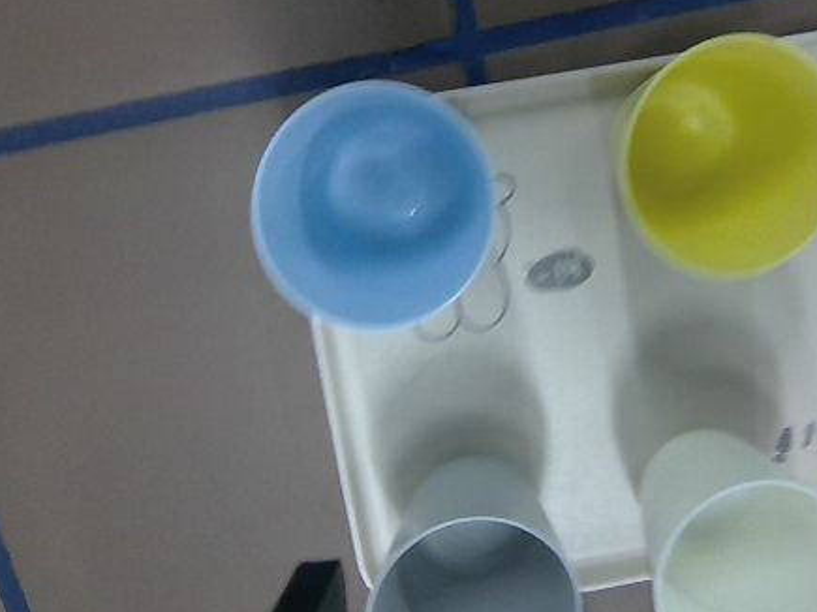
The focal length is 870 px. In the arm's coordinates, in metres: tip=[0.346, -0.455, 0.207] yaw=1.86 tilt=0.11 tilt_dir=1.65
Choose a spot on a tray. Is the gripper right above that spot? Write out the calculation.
Tray: at (581, 351)
Where the gripper would land: (518, 329)
Error right in the picture ~ 0.027 m
Error up in the picture ~ -0.011 m
Picture right, in the arm's axes = (cos(yaw), sin(yaw)) = (cos(1.86), sin(1.86)) = (-0.285, 0.958)
Picture up, in the arm's axes = (-sin(yaw), cos(yaw)) = (-0.958, -0.285)
Move = error right * picture right + error up * picture up = 0.027 * (-0.285, 0.958) + (-0.011) * (-0.958, -0.285) = (0.003, 0.029) m
New position = tip + move = (0.346, -0.455) + (0.003, 0.029) = (0.349, -0.426) m
Distance to move = sqrt(0.003**2 + 0.029**2) = 0.029 m
Lined up (within 0.02 m)? 0.029 >= 0.02, so no
